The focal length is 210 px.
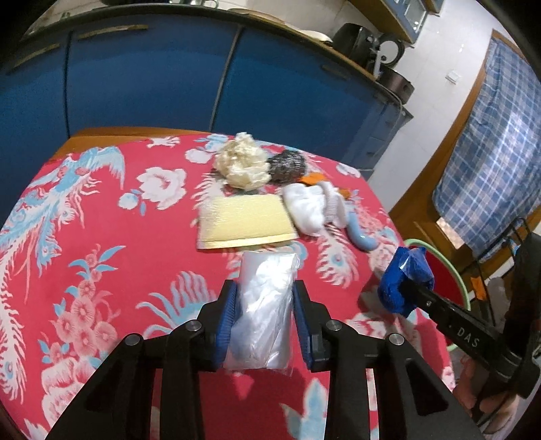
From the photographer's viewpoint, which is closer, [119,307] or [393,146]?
[119,307]

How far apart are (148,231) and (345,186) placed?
303 millimetres

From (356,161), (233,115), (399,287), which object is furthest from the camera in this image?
(356,161)

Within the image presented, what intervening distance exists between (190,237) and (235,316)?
0.324 feet

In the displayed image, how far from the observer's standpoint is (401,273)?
6.31 inches

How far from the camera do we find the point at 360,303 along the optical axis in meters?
0.18

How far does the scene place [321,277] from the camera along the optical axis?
0.629ft

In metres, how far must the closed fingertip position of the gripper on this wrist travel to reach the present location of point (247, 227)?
0.06

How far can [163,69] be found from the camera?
308 mm

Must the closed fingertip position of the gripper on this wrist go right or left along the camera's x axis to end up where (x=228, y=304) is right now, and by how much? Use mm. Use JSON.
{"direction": "left", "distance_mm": 17}

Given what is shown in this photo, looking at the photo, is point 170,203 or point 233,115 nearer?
point 170,203

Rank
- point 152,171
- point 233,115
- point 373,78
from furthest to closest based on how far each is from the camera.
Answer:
point 373,78, point 233,115, point 152,171

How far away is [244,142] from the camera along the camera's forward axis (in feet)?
0.69

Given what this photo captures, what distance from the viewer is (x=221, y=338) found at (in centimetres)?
7.4

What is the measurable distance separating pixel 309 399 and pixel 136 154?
0.33 m

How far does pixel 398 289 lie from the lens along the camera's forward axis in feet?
0.52

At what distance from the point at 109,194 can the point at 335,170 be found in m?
0.36

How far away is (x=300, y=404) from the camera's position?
0.362 ft

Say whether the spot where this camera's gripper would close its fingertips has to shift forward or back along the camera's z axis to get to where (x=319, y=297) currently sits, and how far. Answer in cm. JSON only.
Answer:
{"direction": "forward", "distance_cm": 4.6}

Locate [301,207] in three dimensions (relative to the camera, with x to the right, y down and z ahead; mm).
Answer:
(35, -23, 205)

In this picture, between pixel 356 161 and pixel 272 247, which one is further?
pixel 356 161

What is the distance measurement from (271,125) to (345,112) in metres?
0.36

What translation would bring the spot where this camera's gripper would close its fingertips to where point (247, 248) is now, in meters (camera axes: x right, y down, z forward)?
(-0.017, -0.019, 0.056)

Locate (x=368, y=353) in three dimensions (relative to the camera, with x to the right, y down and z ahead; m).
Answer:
(0.039, 0.047, 0.062)

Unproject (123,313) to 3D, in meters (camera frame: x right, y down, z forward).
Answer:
(-0.101, 0.059, 0.115)

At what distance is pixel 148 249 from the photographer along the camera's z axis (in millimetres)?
155

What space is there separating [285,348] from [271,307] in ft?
0.08
